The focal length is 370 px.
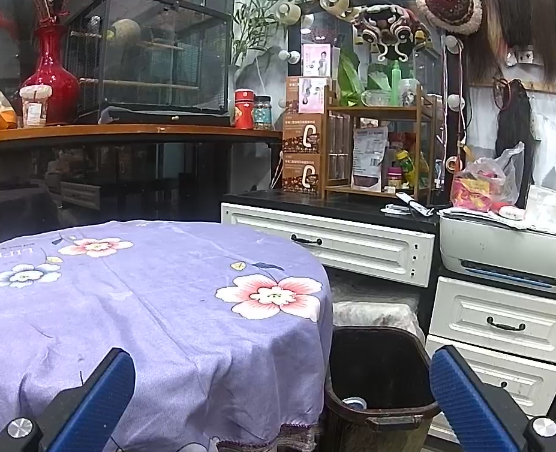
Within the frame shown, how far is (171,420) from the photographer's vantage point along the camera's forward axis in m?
0.297

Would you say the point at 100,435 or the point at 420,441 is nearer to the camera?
the point at 100,435

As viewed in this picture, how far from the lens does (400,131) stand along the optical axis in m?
1.218

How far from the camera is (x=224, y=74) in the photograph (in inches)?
62.54

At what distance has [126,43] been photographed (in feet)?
4.015

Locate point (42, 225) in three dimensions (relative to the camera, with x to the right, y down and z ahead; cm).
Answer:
(-127.6, -1.9, 171.0)

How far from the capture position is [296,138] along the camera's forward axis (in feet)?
4.762

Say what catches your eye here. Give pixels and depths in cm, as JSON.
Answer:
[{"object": "dark brown plastic bin", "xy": [373, 432], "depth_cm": 49.6}]

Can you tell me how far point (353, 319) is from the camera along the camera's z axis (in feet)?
3.454

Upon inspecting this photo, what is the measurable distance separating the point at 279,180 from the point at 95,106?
2.773ft

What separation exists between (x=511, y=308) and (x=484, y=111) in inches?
27.91

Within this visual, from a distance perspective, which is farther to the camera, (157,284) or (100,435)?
(157,284)

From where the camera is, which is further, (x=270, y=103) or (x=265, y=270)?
(x=270, y=103)

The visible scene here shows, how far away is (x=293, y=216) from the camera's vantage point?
118.4 centimetres

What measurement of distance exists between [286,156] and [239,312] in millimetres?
1115

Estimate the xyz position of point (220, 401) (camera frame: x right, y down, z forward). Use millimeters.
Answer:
(-59, 178, 341)

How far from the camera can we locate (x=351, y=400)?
2.566 feet

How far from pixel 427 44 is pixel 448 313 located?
0.939 metres
